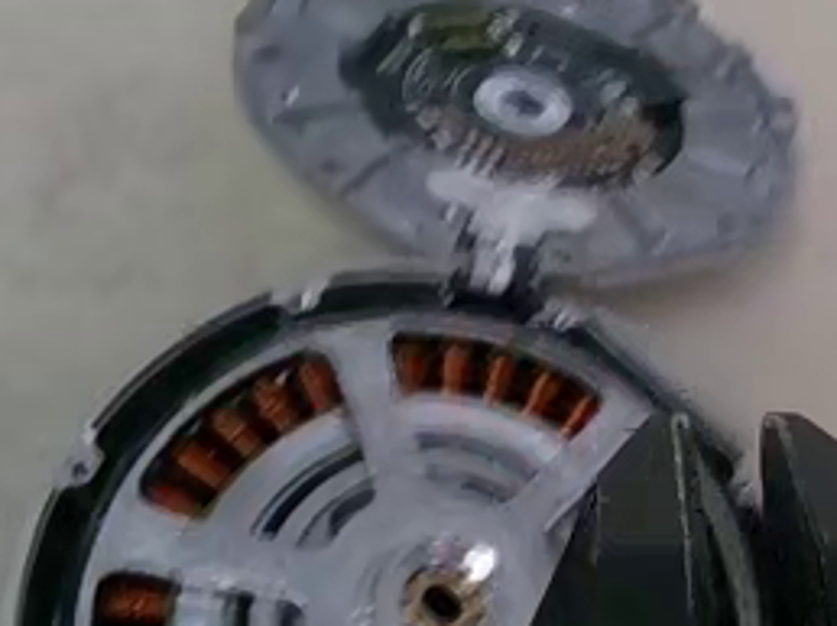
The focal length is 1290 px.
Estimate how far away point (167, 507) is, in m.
0.122
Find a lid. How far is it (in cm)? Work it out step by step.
Pixel: (501, 95)
Edge pixels: (252, 3), (776, 213)
Span in the image = sqrt((776 - 252)**2 + (213 - 3)**2) = 565 px
Actual span ~ 7.8 cm
Depth = focal length * actual span / span in the image = 1290 * 7.8 / 565 = 17.8 cm
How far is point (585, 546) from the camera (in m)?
0.082
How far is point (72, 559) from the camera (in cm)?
11.9
